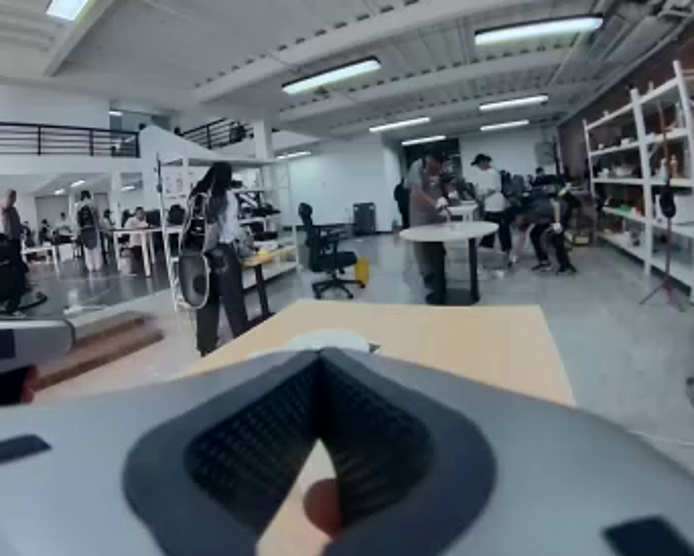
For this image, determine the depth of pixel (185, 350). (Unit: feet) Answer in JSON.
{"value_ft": 8}
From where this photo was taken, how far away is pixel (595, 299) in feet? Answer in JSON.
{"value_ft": 9}
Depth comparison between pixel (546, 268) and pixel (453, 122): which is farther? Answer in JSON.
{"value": "pixel (453, 122)"}
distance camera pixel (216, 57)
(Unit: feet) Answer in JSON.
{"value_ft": 8}
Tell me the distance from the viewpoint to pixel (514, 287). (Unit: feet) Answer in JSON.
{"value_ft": 11}
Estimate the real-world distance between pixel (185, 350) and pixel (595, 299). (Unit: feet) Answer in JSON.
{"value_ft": 12}
